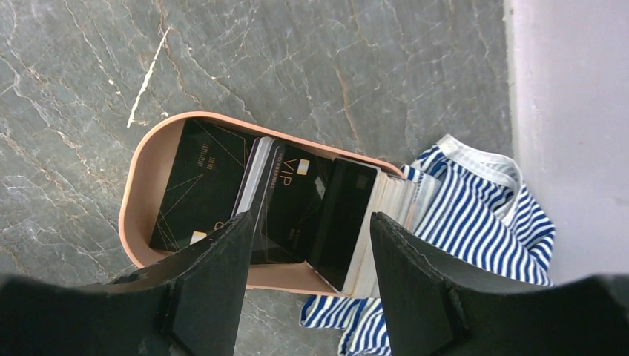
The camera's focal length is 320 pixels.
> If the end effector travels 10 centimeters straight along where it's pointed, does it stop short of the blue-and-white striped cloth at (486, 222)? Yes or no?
No.
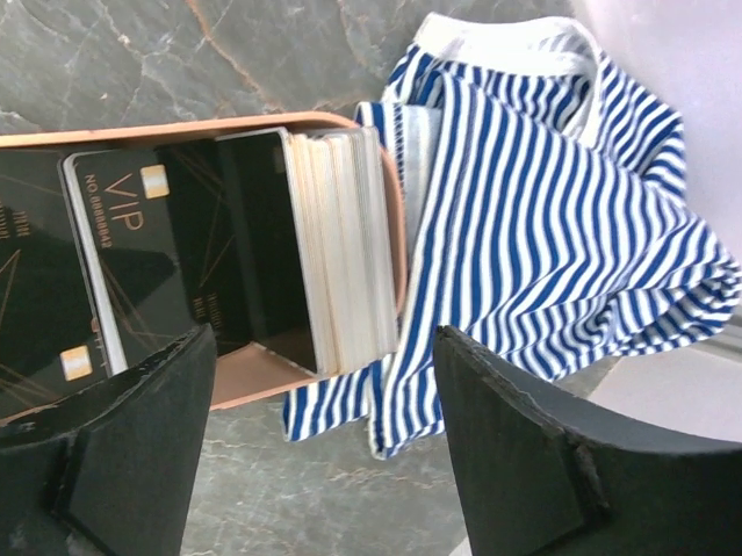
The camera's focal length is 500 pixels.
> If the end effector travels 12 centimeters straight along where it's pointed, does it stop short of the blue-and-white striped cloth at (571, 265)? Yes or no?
No.
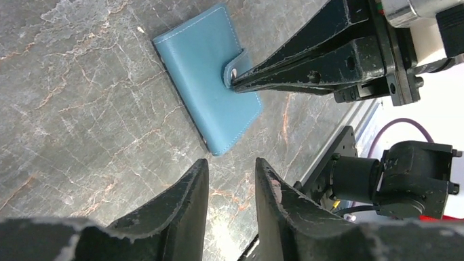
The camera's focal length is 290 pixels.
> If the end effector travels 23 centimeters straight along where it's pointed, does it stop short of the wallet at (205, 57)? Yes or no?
No.
